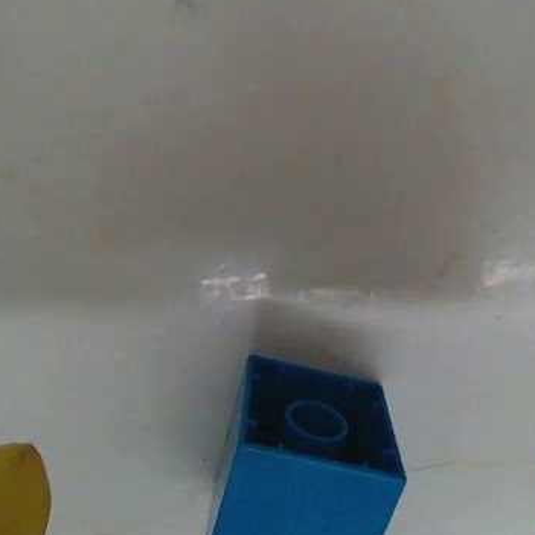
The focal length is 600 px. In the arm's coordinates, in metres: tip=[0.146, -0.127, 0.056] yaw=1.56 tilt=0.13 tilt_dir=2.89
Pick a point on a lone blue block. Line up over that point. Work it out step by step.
Lone blue block: pixel (301, 511)
Spot straight below the gripper: (288, 346)
Gap right in the picture ≈ 0.001 m
Gap up in the picture ≈ -0.017 m
Picture right, in the arm's axes = (cos(yaw), sin(yaw)) = (cos(1.56), sin(1.56)) = (0.011, 1.000)
Picture up, in the arm's axes = (-sin(yaw), cos(yaw)) = (-1.000, 0.011)
Move = gap right · picture right + gap up · picture up = 0.001 · (0.011, 1.000) + (-0.017) · (-1.000, 0.011) = (0.017, 0.001) m
Target = tip + move = (0.146, -0.127) + (0.017, 0.001) = (0.163, -0.126) m
Length of the move = √(0.017² + 0.001²) = 0.017 m
Lined up already (within 0.02 m)? 0.017 < 0.02, so yes
